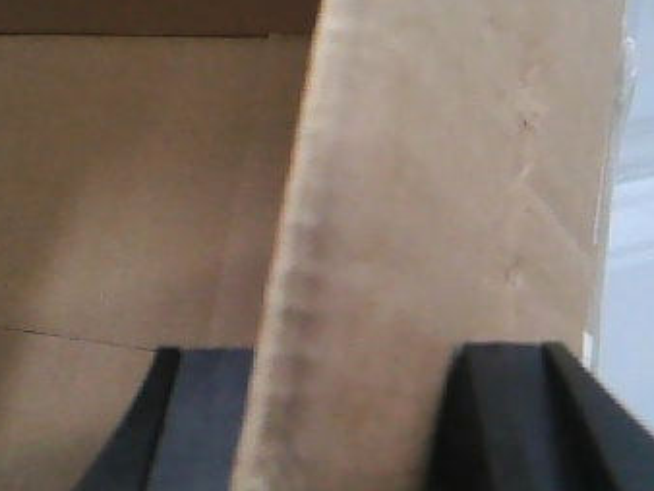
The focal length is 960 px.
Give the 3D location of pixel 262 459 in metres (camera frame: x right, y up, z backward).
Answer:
(-0.005, -0.016, -0.075)

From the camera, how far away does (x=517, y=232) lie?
0.461 ft

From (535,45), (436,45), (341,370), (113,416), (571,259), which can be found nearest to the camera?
(341,370)

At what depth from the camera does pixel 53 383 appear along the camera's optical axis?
36.3 centimetres

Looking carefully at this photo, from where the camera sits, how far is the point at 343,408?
0.266ft

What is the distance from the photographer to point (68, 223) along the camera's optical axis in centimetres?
37.8

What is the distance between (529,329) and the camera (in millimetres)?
149

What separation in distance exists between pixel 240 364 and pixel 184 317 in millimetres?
262

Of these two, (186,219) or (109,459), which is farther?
(186,219)

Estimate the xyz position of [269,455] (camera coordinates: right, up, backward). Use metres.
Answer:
(-0.004, -0.016, -0.075)

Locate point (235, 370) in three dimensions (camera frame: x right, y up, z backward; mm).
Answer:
(-9, -12, -96)

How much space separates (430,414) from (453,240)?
2.0 centimetres

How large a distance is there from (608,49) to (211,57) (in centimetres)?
21.0

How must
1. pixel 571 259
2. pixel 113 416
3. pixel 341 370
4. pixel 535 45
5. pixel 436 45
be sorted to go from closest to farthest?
1. pixel 341 370
2. pixel 436 45
3. pixel 535 45
4. pixel 571 259
5. pixel 113 416

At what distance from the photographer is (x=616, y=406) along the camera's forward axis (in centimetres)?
9.4

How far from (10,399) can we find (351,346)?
31.5 centimetres

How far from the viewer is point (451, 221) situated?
109 mm

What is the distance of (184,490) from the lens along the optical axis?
0.085 m

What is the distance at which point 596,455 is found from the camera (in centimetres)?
8.6

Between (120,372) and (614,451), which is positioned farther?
(120,372)

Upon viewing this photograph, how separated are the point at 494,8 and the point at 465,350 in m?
0.044

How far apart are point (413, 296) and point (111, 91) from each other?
12.32 inches

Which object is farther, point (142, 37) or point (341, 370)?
point (142, 37)
